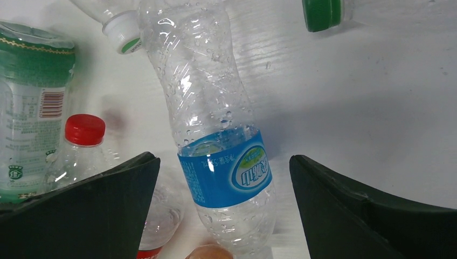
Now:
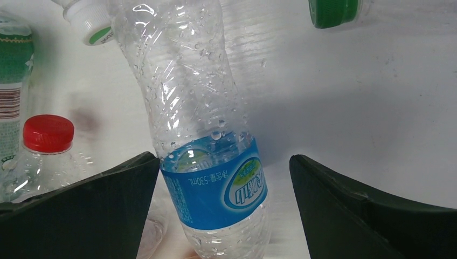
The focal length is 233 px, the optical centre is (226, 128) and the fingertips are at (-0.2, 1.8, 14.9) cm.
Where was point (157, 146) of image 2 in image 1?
[175, 135]
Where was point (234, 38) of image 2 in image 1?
[242, 45]
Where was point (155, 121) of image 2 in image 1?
[174, 113]
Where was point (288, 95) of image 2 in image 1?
[290, 94]
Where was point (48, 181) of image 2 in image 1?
[82, 174]
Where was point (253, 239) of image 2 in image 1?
[258, 218]
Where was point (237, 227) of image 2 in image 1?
[243, 206]
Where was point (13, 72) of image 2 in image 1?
[59, 78]
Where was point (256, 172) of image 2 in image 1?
[260, 159]
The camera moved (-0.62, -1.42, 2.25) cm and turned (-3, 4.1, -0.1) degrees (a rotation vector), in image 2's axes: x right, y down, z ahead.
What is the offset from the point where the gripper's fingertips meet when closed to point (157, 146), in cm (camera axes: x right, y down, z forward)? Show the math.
Match in image 1: (175, 135)
Lens distortion: small
Corrected for the turn = (175, 135) rotated by (3, -4.1, 0.1) degrees = (157, 123)
Disparity in y = 123 - 146 = -23 px
Pixels from centre = 123 - 128 = -5 px
Depth = (focal length * move down - pixels from centre * move ahead) / disparity = (233 * (-1.42) - (-5) * 2.25) / (-23) = (-330.86 - (-11.25)) / (-23) = -319.61 / (-23) = 13.9 cm
Right of the camera = (x - centre x) * depth / focal length = (157 - 226) * 13.9 / 233 = -4.1 cm
Down from the camera = (y - centre y) * depth / focal length = (146 - 128) * 13.9 / 233 = 1.1 cm
From the fingertips = (right, down, depth) - fingertips = (-4.1, 1.1, 13.9) - (-0.2, 1.8, 14.9) = (-3.9, -0.7, -1.0) cm
Would closing now pinch that exact spot? maybe
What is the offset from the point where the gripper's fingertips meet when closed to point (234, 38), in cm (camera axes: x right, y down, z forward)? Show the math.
Match in image 1: (242, 45)
Lens distortion: small
Corrected for the turn = (242, 45) rotated by (3, -4.1, 0.1) degrees = (226, 31)
Disparity in x = 226 - 234 = -8 px, too small to triangulate
Depth ~ 16.1 cm
Right of the camera = (x - centre x) * depth / focal length = (234 - 226) * 16.1 / 233 = 0.6 cm
Down from the camera = (y - centre y) * depth / focal length = (38 - 128) * 16.1 / 233 = -6.2 cm
From the fingertips = (right, down, depth) - fingertips = (0.6, -6.2, 16.1) - (-0.2, 1.8, 14.9) = (0.8, -8.0, 1.2) cm
Would closing now pinch that exact spot? no
